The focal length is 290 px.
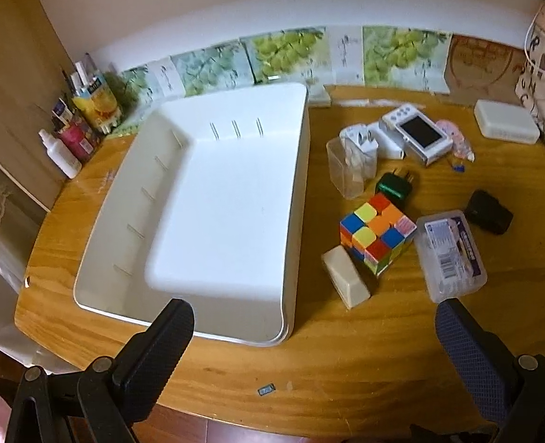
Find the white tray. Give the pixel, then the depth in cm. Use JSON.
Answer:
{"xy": [294, 204], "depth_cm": 28.0}

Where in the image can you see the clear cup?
(345,167)

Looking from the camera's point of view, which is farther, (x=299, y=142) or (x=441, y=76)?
(x=441, y=76)

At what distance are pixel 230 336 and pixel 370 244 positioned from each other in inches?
7.11

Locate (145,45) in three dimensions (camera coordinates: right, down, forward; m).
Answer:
(-0.276, -0.357, 0.480)

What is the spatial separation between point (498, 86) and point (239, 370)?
0.67 meters

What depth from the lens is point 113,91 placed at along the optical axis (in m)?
0.59

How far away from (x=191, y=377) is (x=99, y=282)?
0.16 m

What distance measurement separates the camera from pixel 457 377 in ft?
0.72

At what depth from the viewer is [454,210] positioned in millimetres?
291

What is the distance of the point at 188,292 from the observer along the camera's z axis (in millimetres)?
342

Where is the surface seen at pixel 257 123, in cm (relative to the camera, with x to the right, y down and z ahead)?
(-2.5, -15.0, 43.2)

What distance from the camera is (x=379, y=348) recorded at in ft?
0.85

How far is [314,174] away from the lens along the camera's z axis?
0.39 m

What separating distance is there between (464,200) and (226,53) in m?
0.48

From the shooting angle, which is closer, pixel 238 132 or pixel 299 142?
pixel 299 142

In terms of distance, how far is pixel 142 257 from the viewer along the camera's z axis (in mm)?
385

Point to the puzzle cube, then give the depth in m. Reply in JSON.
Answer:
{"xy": [377, 238], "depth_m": 0.263}

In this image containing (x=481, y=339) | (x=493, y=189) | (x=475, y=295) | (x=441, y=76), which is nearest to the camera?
(x=481, y=339)

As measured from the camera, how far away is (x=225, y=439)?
2.768 feet
